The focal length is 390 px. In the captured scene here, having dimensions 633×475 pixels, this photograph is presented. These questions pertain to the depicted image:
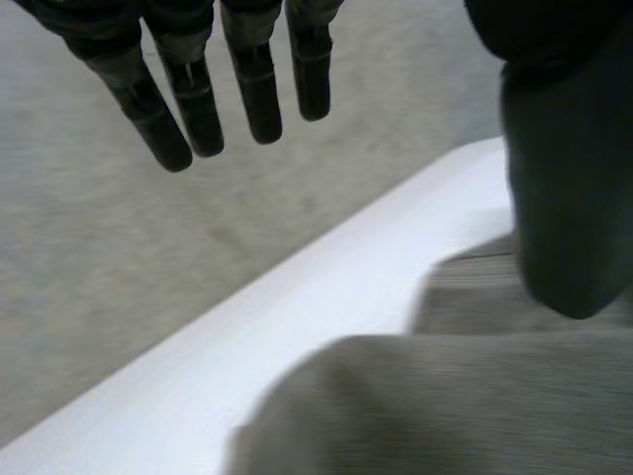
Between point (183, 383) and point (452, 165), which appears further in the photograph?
point (452, 165)

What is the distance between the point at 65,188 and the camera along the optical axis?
0.589 meters

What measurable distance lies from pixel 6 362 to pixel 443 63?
1.050 m

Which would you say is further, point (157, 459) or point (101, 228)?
point (101, 228)

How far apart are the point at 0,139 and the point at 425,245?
615 millimetres

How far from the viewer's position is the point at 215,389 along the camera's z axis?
417 millimetres

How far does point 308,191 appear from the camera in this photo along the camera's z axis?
78.3 centimetres

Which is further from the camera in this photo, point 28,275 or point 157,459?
point 28,275

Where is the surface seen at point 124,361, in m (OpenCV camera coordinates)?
(-0.317, 0.199, 0.633)

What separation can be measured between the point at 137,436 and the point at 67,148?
438mm

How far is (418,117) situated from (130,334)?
0.759 metres

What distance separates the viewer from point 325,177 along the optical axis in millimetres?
802

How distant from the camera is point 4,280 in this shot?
1.832 ft

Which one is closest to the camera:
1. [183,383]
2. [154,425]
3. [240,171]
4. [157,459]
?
[157,459]

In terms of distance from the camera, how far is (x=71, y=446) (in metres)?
0.455

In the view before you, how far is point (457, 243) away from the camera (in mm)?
468

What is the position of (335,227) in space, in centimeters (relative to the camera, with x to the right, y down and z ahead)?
(3.8, -2.9, 81.2)

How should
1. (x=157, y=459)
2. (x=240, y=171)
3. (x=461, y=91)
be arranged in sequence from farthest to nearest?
1. (x=461, y=91)
2. (x=240, y=171)
3. (x=157, y=459)

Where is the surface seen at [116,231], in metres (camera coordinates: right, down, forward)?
(-0.325, -0.016, 0.623)

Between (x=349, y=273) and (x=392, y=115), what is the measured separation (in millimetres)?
488

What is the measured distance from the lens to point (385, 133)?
86.9cm

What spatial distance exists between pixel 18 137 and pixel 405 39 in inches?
30.72

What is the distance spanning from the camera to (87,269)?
0.607 meters
